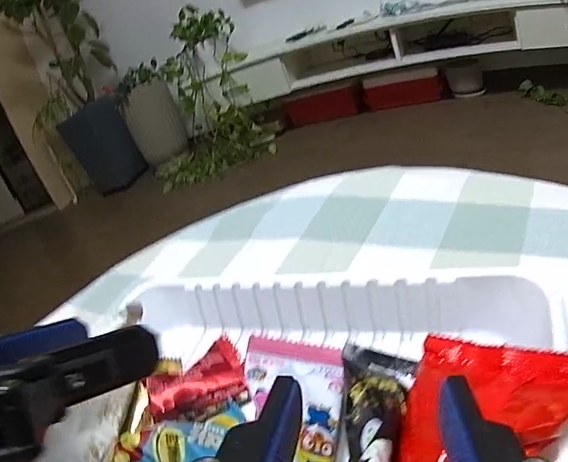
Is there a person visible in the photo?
No
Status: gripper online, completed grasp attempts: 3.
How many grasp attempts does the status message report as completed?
The status message reports 3 completed grasp attempts.
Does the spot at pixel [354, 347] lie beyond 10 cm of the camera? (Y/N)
Y
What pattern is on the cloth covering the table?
Pale green and white checks
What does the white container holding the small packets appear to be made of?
Plastic
